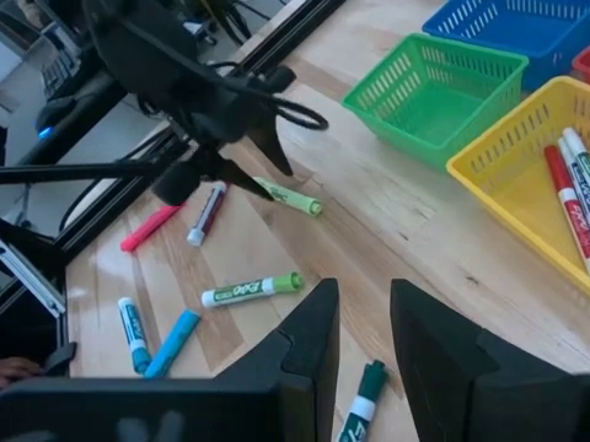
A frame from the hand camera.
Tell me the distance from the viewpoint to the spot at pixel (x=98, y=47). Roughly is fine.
Relative to the camera, the spot at pixel (x=98, y=47) sits at a depth of 292 millimetres.
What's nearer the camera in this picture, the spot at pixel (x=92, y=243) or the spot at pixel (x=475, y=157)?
Of the spot at pixel (x=92, y=243) and the spot at pixel (x=475, y=157), the shallower in depth is the spot at pixel (x=475, y=157).
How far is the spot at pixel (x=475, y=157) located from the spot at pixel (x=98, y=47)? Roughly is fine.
A string stretched from the spot at pixel (x=475, y=157) to the spot at pixel (x=98, y=47) would measure 288 millimetres.
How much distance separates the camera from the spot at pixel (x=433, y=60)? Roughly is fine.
The spot at pixel (x=433, y=60) lies at roughly 417 millimetres from the camera.
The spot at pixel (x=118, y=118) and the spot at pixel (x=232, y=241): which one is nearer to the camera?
Depth-wise, of the spot at pixel (x=118, y=118) and the spot at pixel (x=232, y=241), the nearer is the spot at pixel (x=232, y=241).
